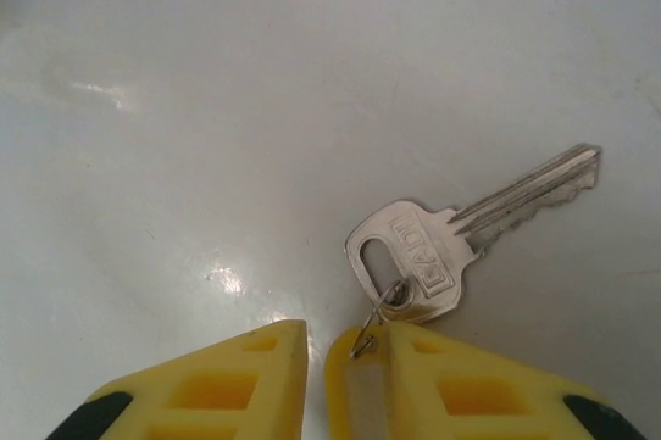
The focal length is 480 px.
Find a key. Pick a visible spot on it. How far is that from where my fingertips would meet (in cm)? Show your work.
Where the fingertips would meet: at (344, 343), depth ≈ 9.4 cm
Key: at (433, 245), depth ≈ 9.8 cm
Forward = object depth − fingertip depth = 9.8 − 9.4 = 0.4 cm
Right of the fingertips ≈ 1.8 cm
Down from the fingertips ≈ -1.9 cm
Straight-line distance = √(forward² + right² + down²) = √(0.4² + 1.8² + (-1.9)²) = 2.6 cm
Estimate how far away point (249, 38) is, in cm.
11.8
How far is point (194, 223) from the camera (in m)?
0.119
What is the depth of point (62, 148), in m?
0.138
